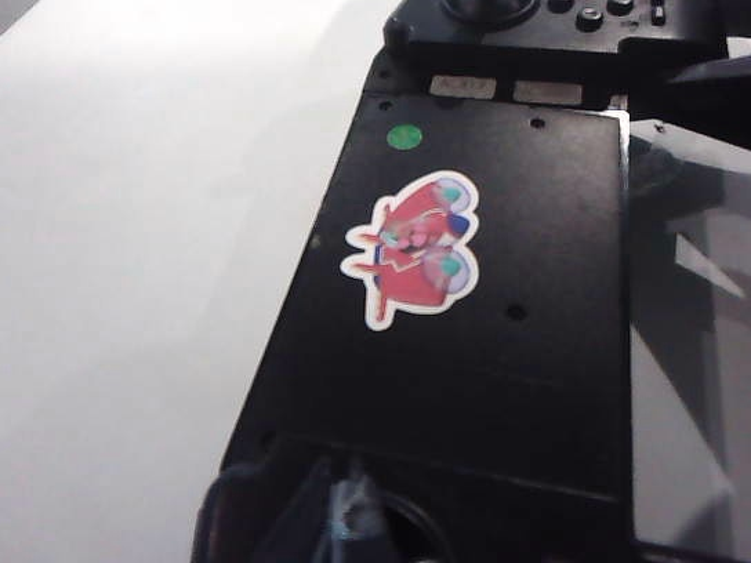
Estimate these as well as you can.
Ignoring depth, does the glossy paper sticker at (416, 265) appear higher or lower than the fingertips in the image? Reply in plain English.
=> The glossy paper sticker at (416, 265) is higher in the image.
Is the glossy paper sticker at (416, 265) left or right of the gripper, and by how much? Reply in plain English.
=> The horizontal offset in the image from the tool tip to the glossy paper sticker at (416, 265) is 1.3 cm to the right.
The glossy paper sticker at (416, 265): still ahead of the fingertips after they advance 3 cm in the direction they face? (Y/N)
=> Y
